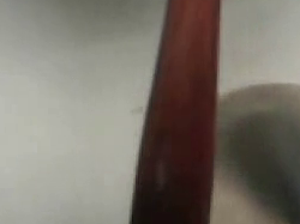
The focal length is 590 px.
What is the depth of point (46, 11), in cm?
17.3
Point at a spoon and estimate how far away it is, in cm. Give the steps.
Location: (184, 83)
Edges: (148, 105), (215, 110)
Size in pixels = √((215 − 148)² + (110 − 105)²) = 67 px
Real size ≈ 1.2 cm
Distance from the camera = focal length × real size ÷ size in pixels = 590 × 1.2 ÷ 67 = 10.6 cm
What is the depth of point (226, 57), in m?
0.197
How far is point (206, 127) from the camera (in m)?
0.103
